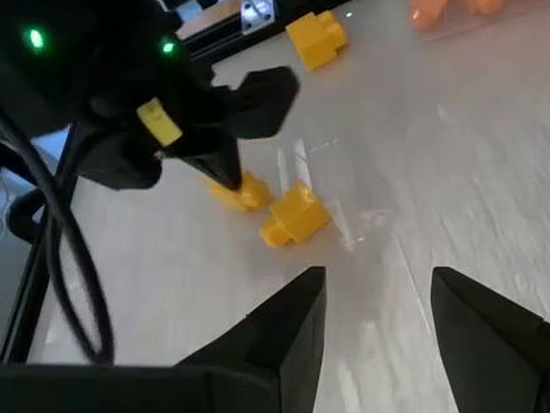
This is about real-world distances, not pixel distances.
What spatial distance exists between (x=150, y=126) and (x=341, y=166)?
0.192 meters

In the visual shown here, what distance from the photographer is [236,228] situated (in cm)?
41.2

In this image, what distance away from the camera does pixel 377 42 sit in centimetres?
46.6

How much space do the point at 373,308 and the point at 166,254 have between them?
0.755 ft

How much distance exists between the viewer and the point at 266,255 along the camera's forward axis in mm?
377

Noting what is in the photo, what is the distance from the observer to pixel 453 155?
1.114 ft

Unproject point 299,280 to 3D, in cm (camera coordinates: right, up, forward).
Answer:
(0.6, -1.7, 9.6)

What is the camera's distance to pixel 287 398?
2.51 inches

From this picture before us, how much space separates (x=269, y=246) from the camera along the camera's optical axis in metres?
0.381

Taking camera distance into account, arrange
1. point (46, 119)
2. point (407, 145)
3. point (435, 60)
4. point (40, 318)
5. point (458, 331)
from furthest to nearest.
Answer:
1. point (40, 318)
2. point (435, 60)
3. point (407, 145)
4. point (46, 119)
5. point (458, 331)

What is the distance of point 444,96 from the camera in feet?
1.243

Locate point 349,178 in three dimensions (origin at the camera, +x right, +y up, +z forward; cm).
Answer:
(6.9, 2.5, 37.9)

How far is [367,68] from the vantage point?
17.75 inches

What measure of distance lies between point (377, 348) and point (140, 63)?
240 mm

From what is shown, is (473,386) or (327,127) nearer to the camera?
(473,386)

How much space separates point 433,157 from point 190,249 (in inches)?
9.82

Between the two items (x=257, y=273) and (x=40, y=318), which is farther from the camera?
(x=40, y=318)

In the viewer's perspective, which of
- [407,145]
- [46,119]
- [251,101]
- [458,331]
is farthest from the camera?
[407,145]

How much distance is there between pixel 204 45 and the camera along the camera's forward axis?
2.062ft

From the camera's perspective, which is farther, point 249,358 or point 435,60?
point 435,60

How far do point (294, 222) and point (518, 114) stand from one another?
21.2cm

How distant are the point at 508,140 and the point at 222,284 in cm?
27.6

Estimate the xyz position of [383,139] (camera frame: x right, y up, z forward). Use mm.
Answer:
(104, 64, 385)
